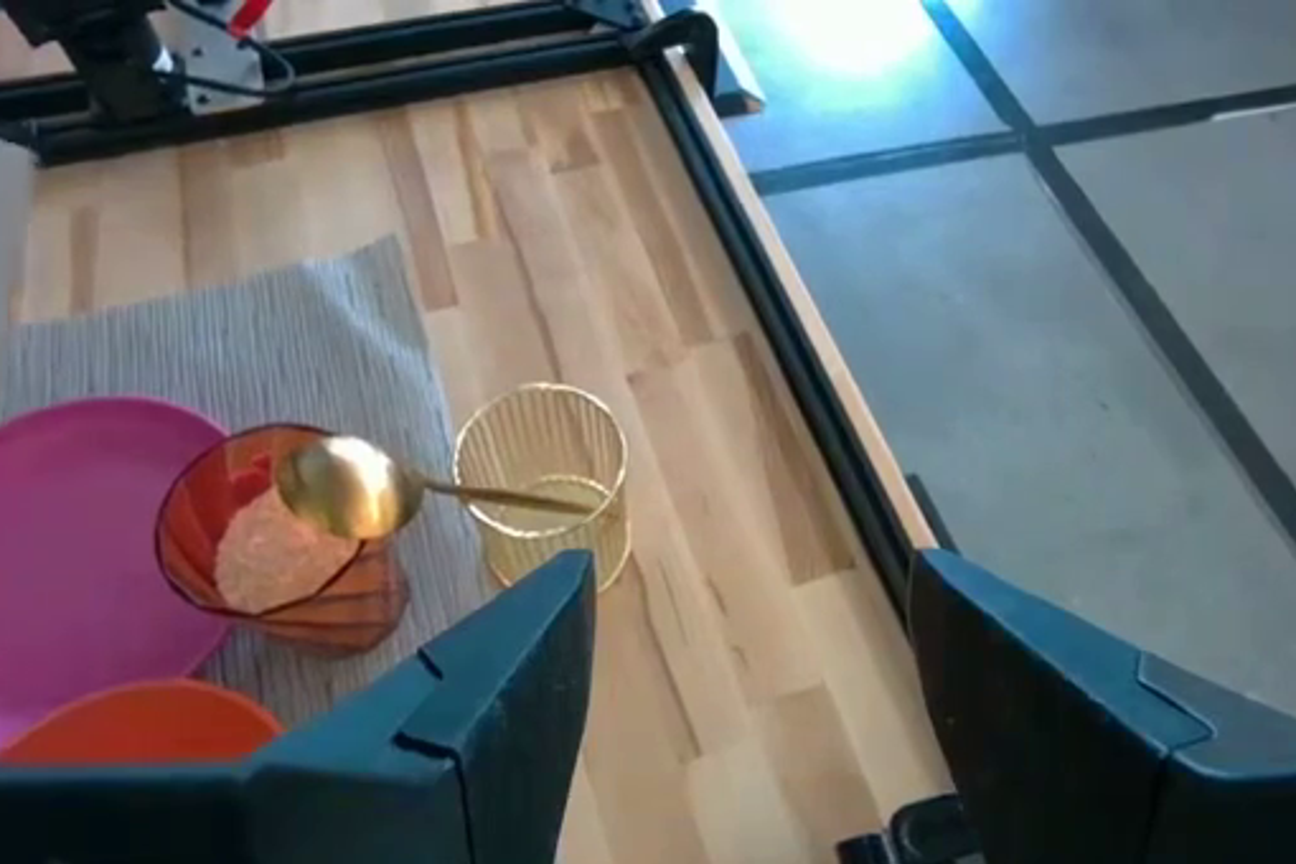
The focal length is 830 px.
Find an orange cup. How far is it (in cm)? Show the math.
Location: (158, 720)
Edges: (35, 726), (271, 717)
Apparent size = √((271 - 35)² + (726 - 717)²) = 236 px
Actual size ≈ 9.6 cm
Depth = focal length · actual size / apparent size = 830 · 9.6 / 236 = 33.8 cm
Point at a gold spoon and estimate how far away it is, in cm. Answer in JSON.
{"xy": [351, 491], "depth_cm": 31.1}
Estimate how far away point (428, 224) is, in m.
0.578
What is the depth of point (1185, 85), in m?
2.052
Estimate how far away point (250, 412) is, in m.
0.495
